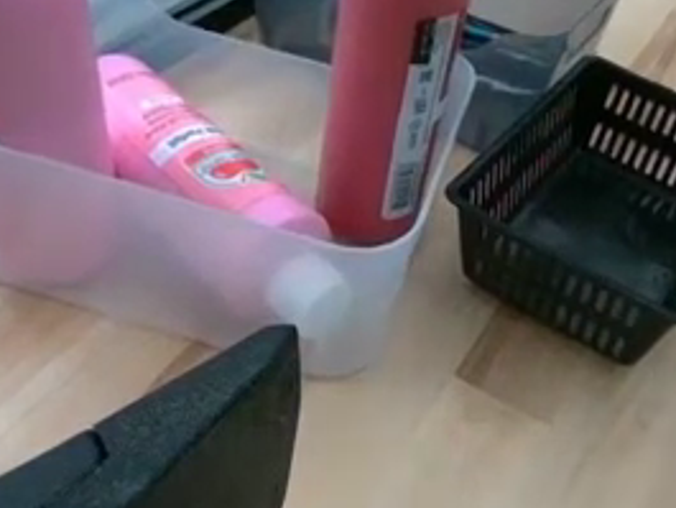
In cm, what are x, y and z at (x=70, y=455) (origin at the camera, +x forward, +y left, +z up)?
(7.5, 2.2, -1.7)

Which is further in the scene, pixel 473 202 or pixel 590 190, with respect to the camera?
pixel 590 190

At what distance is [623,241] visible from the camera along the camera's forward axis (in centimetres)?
39.6

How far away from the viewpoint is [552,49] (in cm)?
40.3

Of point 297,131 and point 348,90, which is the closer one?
point 348,90

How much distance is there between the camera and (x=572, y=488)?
29.9 cm

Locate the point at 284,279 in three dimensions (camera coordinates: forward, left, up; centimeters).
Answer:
(29.7, 1.8, -0.9)

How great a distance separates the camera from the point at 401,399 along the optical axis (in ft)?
1.061

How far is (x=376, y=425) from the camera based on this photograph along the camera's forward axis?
12.38 inches

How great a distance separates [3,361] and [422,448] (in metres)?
0.157

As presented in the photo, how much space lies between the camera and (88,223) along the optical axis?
0.997 feet

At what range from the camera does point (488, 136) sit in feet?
1.429

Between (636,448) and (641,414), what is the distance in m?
0.016

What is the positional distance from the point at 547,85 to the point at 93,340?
0.245 m

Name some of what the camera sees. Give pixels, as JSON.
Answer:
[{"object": "clear bin", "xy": [146, 231]}]

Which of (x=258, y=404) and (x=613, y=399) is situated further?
(x=613, y=399)

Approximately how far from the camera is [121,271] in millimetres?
321

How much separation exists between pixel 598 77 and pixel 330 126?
15.0cm
